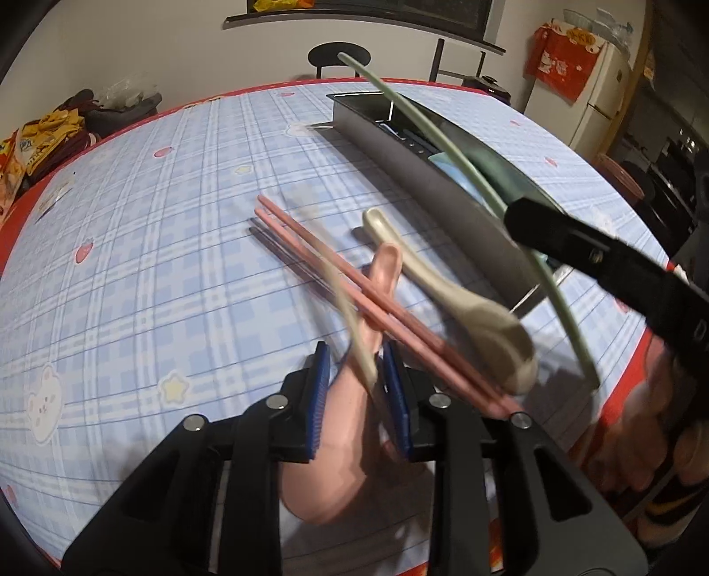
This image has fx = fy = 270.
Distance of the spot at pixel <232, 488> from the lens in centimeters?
That's 4.2 cm.
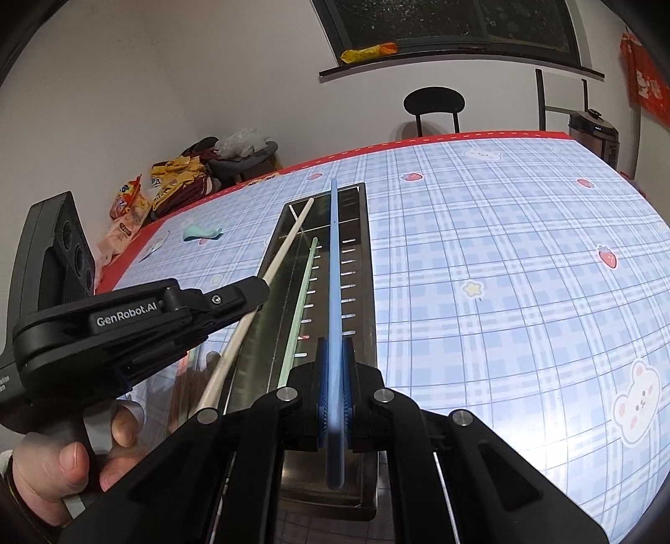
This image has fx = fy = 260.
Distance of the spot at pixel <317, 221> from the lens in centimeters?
That's 29.5 cm.
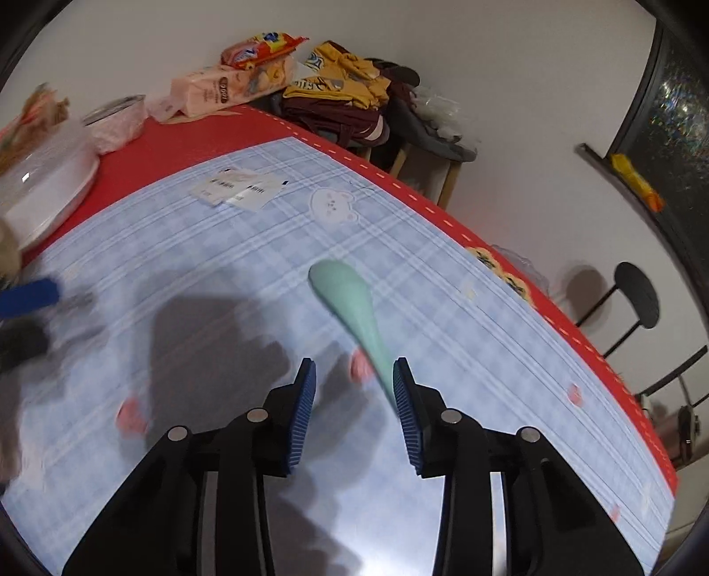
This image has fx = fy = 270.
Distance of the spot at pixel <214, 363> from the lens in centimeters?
That's 15.3 cm.
